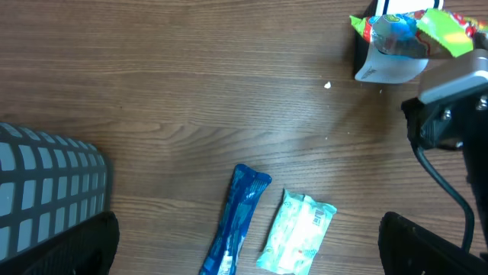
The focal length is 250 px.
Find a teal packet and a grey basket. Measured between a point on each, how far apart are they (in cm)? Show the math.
Teal packet: at (303, 217), depth ≈ 37.3 cm
Grey basket: at (55, 168), depth ≈ 25.3 cm
Gap in the image plane ≈ 29.8 cm
Depth gap = 37.3 − 25.3 = 12.0 cm
Straight-line distance = √(gap in the image plane² + depth gap²) = √(29.8² + 12.0²) = 32.1 cm
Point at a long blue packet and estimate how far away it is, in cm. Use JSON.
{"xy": [252, 182], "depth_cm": 37.7}
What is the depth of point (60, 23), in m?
0.433
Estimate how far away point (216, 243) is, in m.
0.383
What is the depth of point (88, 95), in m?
0.423
